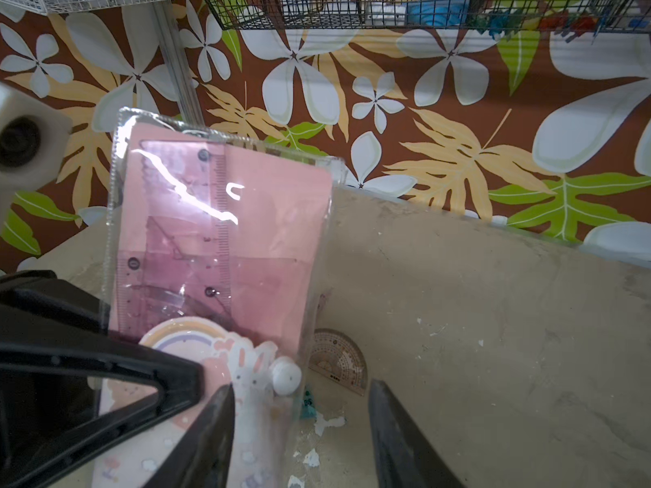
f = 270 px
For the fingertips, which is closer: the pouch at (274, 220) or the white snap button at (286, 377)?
Go with the white snap button.
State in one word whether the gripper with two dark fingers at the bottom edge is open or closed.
Open
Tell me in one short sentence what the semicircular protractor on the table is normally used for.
It is used for measuring and drawing angles.
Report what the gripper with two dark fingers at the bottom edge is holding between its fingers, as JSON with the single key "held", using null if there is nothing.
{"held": null}
